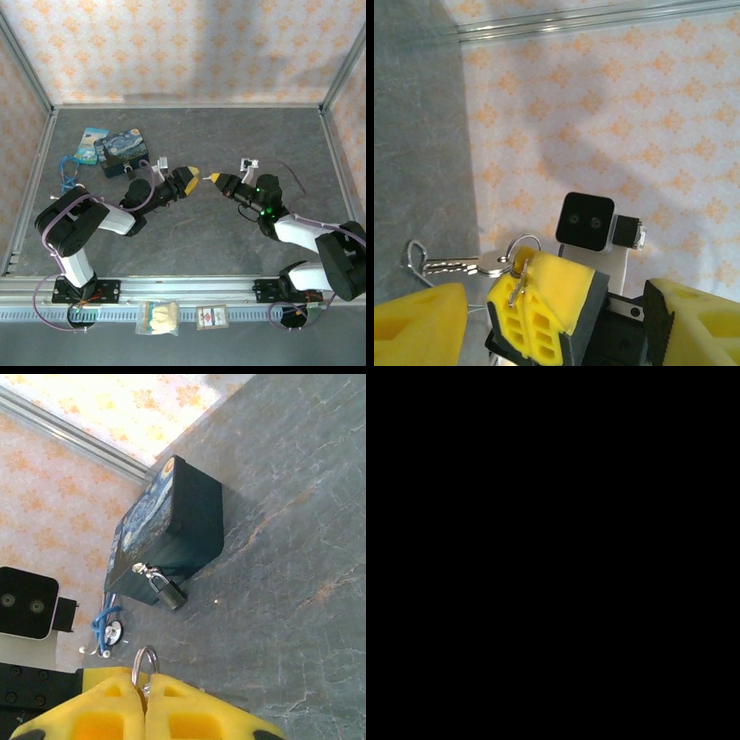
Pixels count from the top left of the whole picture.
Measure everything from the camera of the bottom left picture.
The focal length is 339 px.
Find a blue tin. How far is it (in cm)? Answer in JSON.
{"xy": [183, 521], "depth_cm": 36.4}
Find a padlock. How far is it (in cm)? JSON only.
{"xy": [167, 592], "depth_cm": 41.5}
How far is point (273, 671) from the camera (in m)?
0.257
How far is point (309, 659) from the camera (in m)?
0.234
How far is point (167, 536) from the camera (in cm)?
36.4
